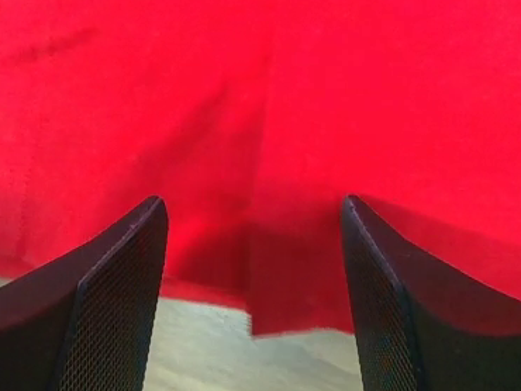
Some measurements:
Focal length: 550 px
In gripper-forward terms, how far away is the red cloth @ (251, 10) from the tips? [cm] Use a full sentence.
Depth-wise, along the approach, the red cloth lies in front of the fingers by 6 cm.
